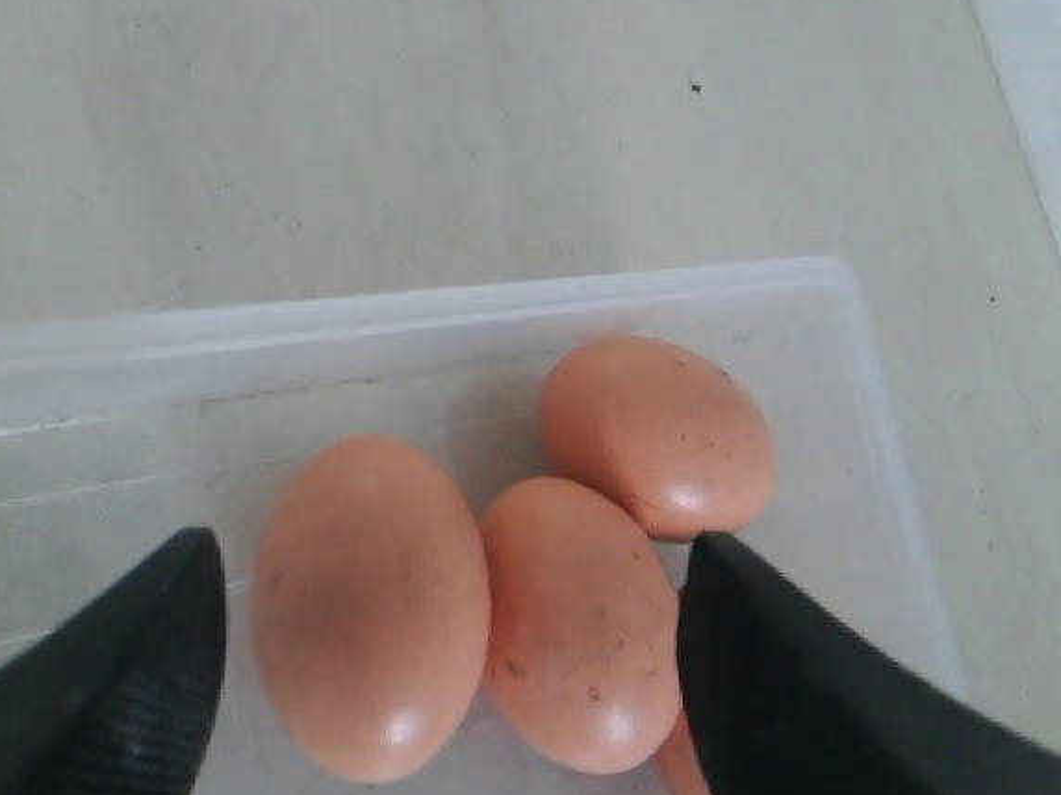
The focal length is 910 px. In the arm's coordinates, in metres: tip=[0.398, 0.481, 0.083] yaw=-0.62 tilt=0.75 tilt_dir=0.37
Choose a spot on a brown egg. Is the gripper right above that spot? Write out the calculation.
Brown egg: at (370, 582)
Going straight down, the gripper lands at: (375, 588)
Error right in the picture: about -0.001 m
Error up in the picture: about 0.001 m
Picture right, in the arm's axes = (cos(yaw), sin(yaw)) = (cos(-0.62), sin(-0.62)) = (0.814, -0.581)
Picture up, in the arm's axes = (-sin(yaw), cos(yaw)) = (0.581, 0.814)
Move = error right * picture right + error up * picture up = -0.001 * (0.814, -0.581) + 0.001 * (0.581, 0.814) = (0.000, 0.001) m
Goal = tip + move = (0.398, 0.481) + (0.000, 0.001) = (0.398, 0.482) m
Length of the move = sqrt(0.000^2 + 0.001^2) = 0.001 m
Lined up (within 0.02 m)? 0.001 < 0.02, so yes
